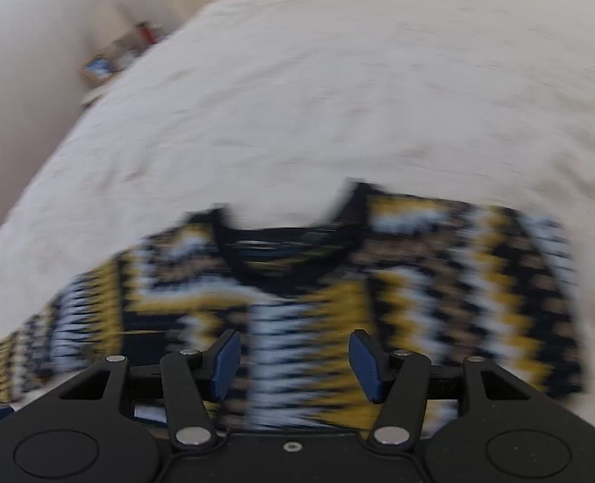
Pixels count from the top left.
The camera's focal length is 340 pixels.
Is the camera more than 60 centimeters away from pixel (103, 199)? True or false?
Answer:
False
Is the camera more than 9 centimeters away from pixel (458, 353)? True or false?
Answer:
True
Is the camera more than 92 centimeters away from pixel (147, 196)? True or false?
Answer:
False
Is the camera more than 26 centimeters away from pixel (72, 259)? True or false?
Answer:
True
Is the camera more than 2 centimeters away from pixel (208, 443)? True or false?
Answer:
True
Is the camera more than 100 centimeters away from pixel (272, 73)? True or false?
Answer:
False
